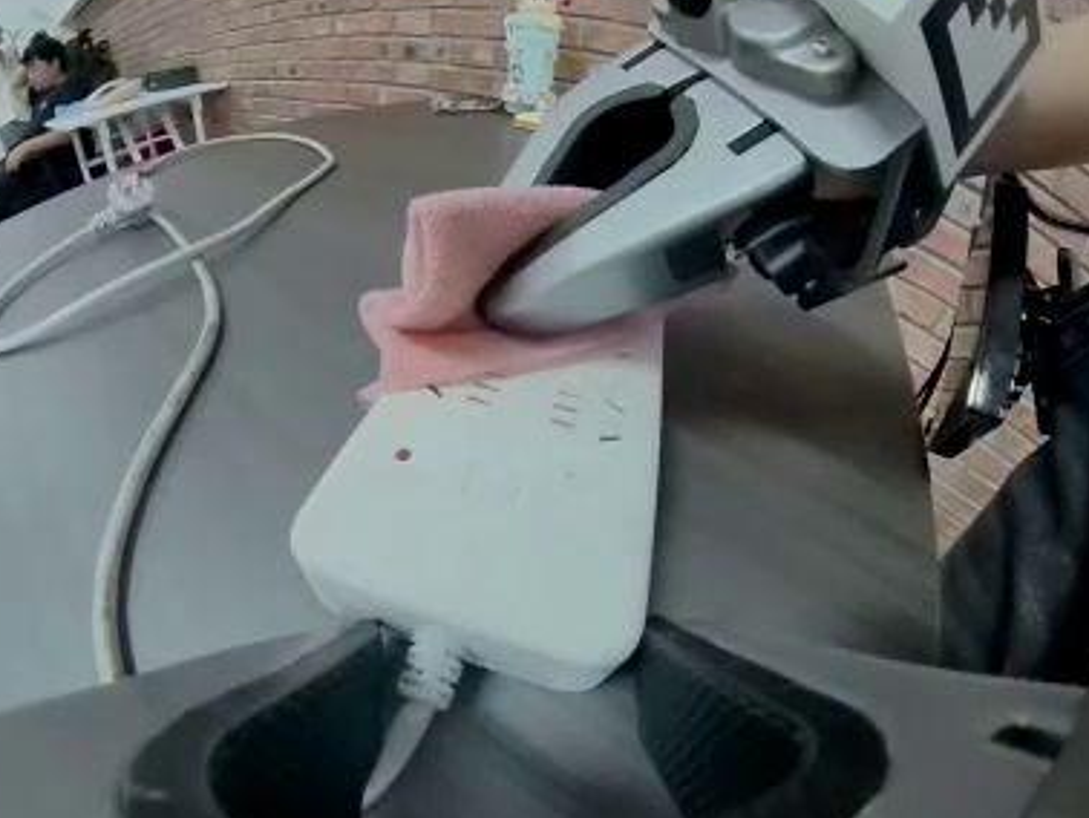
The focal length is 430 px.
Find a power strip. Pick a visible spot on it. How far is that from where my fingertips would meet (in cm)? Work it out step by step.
Where the fingertips would meet: at (540, 610), depth ≈ 11.0 cm
Power strip: at (485, 517), depth ≈ 10.1 cm
Forward = object depth − fingertip depth = 10.1 − 11.0 = -0.9 cm
Right of the fingertips ≈ -1.4 cm
Down from the fingertips ≈ -2.8 cm
Total distance = √(forward² + right² + down²) = √((-0.9)² + (-1.4)² + (-2.8)²) = 3.3 cm
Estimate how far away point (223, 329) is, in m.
0.190
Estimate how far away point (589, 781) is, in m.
0.084
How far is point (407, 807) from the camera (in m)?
0.077
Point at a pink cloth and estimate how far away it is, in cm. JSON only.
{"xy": [427, 326], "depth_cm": 13.4}
